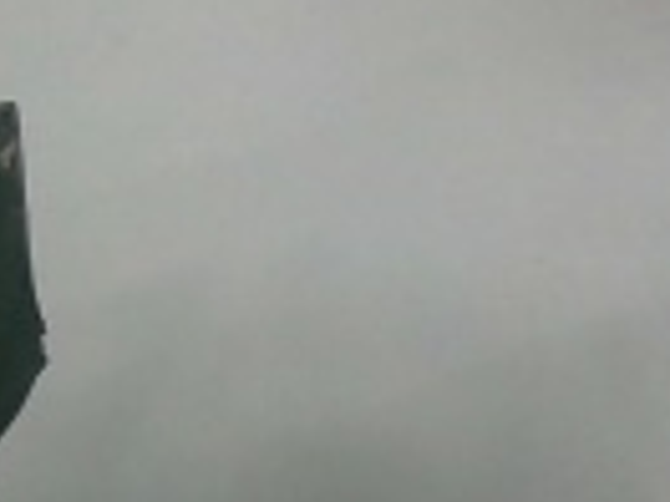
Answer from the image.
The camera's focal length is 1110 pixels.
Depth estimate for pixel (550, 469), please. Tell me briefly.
About 6.0 in from the camera.
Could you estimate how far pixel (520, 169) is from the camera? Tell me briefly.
Depth: 7.1 in.
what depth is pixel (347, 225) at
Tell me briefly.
Close to 6.8 in.
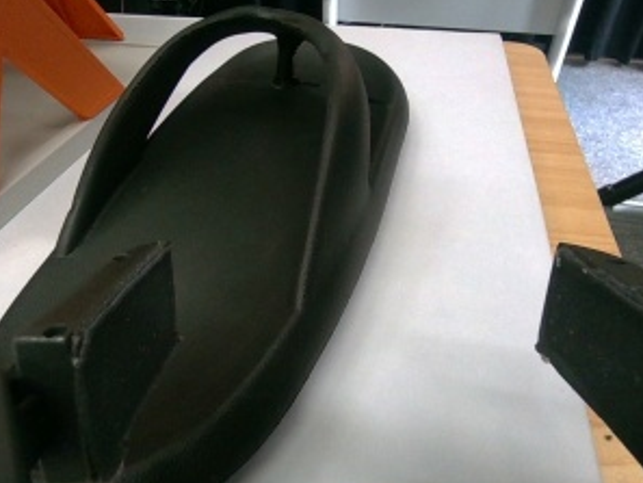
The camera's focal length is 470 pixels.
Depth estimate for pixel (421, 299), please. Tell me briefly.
About 6.6 in from the camera.
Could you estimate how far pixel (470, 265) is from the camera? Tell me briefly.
Depth: 7.2 in.
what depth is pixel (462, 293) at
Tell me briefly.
Close to 6.7 in.
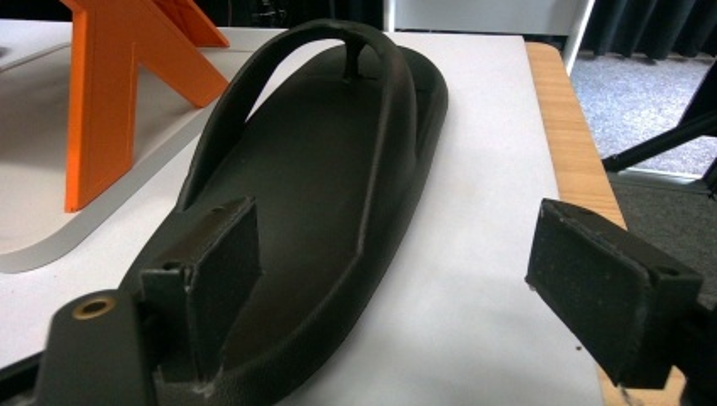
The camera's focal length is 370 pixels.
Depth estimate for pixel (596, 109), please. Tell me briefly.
About 55.6 in from the camera.
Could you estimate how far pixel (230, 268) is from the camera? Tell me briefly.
Depth: 3.1 in.
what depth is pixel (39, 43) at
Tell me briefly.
Close to 16.8 in.
